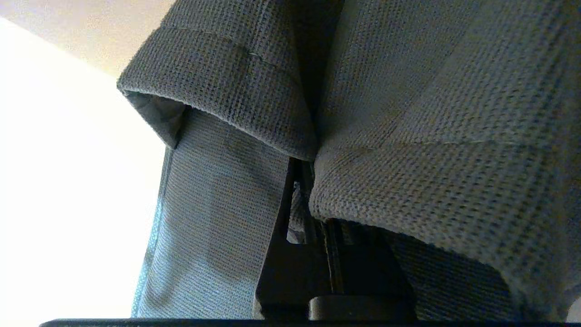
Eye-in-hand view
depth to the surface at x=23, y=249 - 11.6 in
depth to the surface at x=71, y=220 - 10.7 in
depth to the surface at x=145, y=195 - 9.5 in
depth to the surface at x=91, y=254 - 10.3 in
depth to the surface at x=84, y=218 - 10.5 in
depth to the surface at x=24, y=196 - 11.7 in
